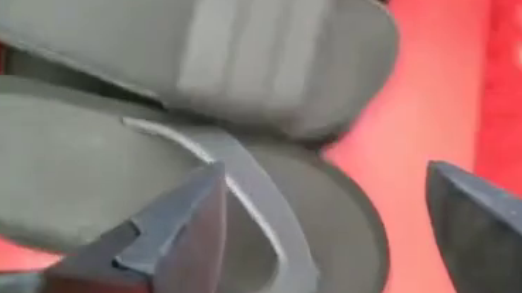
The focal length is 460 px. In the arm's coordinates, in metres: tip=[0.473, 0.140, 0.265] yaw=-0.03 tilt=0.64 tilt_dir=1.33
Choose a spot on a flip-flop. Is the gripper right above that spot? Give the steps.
Flip-flop: at (99, 170)
Going straight down, the gripper lands at: (262, 205)
Gap right in the image: about -0.088 m
Gap up in the image: about 0.017 m
Image right, in the arm's axes = (cos(yaw), sin(yaw)) = (cos(-0.03), sin(-0.03)) = (1.000, -0.030)
Image up, in the arm's axes = (-sin(yaw), cos(yaw)) = (0.030, 1.000)
Move = gap right * image right + gap up * image up = -0.088 * (1.000, -0.030) + 0.017 * (0.030, 1.000) = (-0.087, 0.020) m
Goal = tip + move = (0.473, 0.140) + (-0.087, 0.020) = (0.386, 0.160) m
Distance to move = sqrt((-0.087)^2 + 0.020^2) = 0.089 m
Lined up (within 0.02 m)? 0.089 >= 0.02, so no
